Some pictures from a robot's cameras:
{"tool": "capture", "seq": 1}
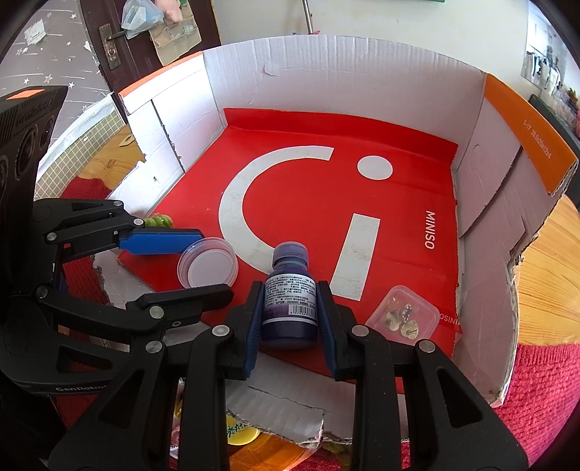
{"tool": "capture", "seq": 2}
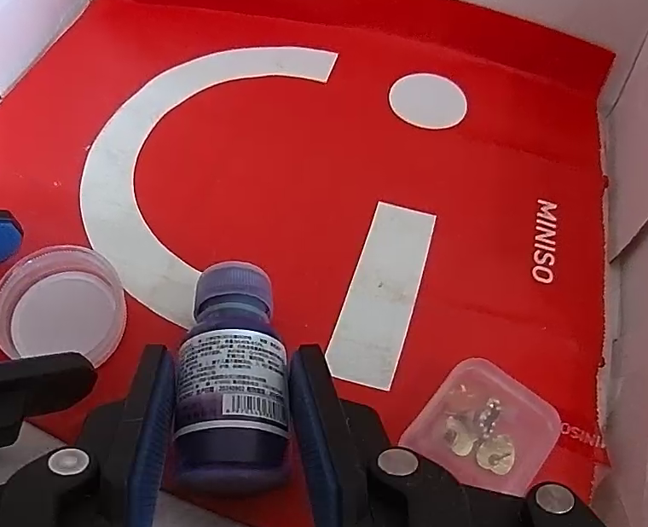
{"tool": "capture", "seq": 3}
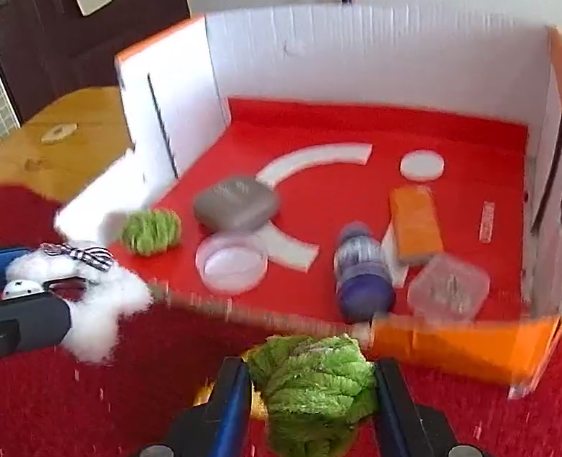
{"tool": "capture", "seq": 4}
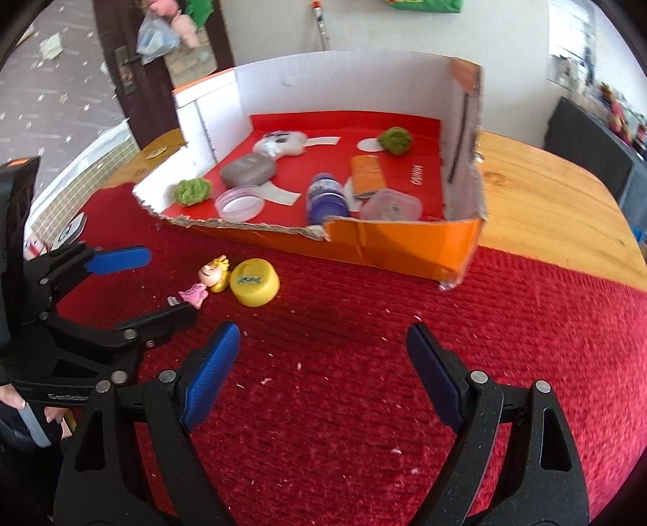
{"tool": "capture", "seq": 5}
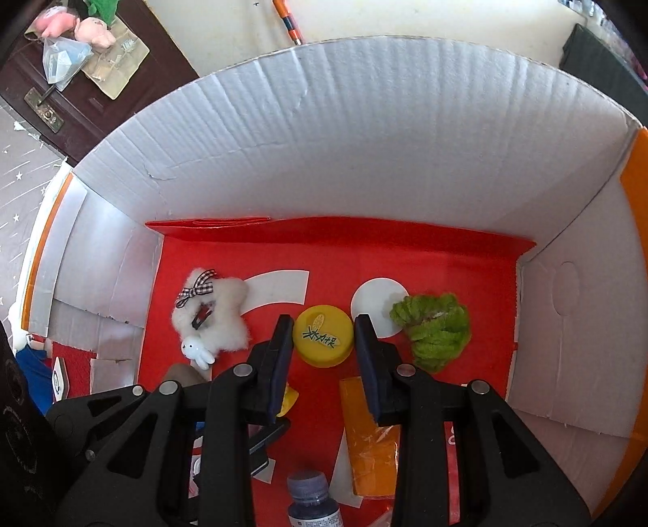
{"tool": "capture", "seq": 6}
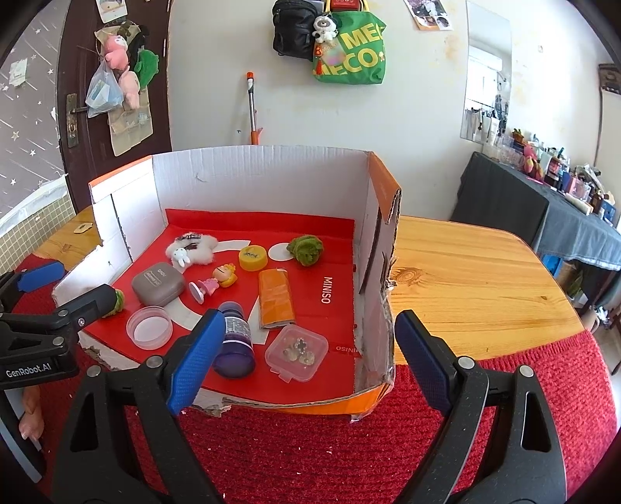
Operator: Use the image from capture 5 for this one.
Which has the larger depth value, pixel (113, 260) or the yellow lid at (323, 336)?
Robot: pixel (113, 260)
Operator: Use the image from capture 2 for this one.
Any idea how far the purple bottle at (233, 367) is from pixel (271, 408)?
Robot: approx. 13 millimetres
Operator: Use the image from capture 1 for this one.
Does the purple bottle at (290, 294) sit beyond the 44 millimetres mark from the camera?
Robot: yes
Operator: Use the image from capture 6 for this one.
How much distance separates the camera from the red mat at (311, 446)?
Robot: approx. 107 millimetres
